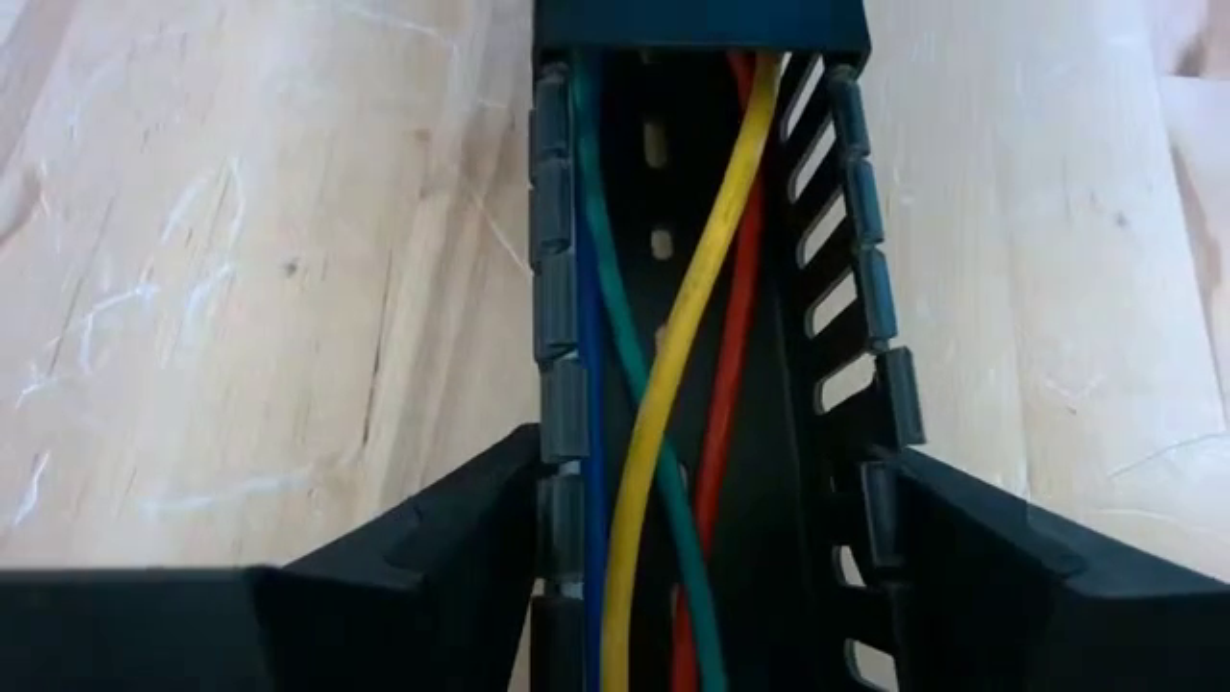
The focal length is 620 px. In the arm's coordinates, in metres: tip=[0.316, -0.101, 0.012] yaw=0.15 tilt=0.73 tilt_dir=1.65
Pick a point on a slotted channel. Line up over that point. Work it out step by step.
Slotted channel: at (869, 310)
Where the gripper would land: (678, 461)
Offset right in the image ≈ 0.024 m
Offset up in the image ≈ 0.016 m
Image right, in the arm's axes = (cos(yaw), sin(yaw)) = (cos(0.15), sin(0.15)) = (0.989, 0.149)
Image up, in the arm's axes = (-sin(yaw), cos(yaw)) = (-0.149, 0.989)
Move = offset right × image right + offset up × image up = 0.024 × (0.989, 0.149) + 0.016 × (-0.149, 0.989) = (0.021, 0.019) m
Target = tip + move = (0.316, -0.101) + (0.021, 0.019) = (0.337, -0.082) m
Distance to move = √(0.021² + 0.019²) = 0.028 m
Lined up before the move (within 0.02 m)? 0.028 ≥ 0.02, so no
